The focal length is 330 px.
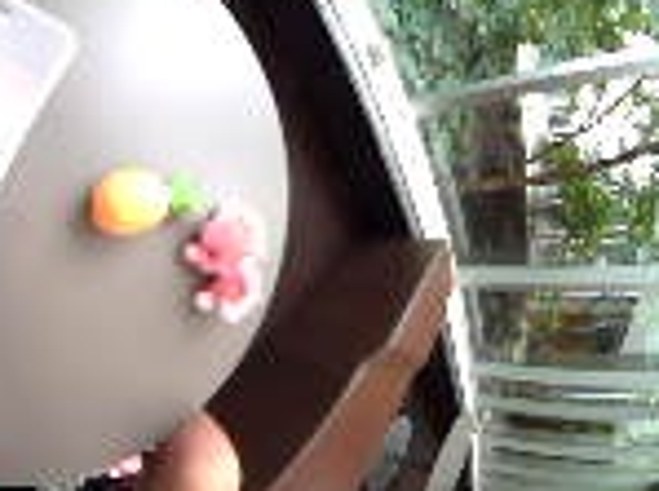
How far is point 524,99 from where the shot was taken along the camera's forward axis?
1341 millimetres

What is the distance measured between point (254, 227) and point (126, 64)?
1.051 ft

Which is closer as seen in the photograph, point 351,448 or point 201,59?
point 201,59

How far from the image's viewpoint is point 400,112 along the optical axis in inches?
61.11

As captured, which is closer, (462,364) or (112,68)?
(112,68)

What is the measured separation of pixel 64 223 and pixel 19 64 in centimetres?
21.6

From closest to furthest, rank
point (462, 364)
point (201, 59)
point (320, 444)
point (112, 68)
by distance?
point (112, 68)
point (201, 59)
point (320, 444)
point (462, 364)

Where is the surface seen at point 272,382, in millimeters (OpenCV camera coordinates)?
(-179, 476, 1127)

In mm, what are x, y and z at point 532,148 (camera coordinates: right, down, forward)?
(1013, -416, 1494)

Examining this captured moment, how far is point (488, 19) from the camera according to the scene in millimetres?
1139

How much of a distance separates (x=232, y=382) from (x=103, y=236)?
938mm

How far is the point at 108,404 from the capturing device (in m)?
0.416

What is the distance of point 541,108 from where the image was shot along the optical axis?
1331 mm

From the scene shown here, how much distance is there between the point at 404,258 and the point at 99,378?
1.239m

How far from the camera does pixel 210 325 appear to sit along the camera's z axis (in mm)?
557

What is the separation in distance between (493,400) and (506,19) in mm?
3211

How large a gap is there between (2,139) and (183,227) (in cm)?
29.8

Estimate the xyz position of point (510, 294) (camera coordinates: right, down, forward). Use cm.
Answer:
(125.5, 37.5, 226.0)

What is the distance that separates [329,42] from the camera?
1.211 meters

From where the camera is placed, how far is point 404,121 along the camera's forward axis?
159.7 centimetres

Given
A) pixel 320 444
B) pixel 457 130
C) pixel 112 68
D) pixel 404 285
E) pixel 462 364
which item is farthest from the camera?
pixel 462 364

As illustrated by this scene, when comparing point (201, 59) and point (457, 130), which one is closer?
point (201, 59)

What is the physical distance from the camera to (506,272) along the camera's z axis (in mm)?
2118
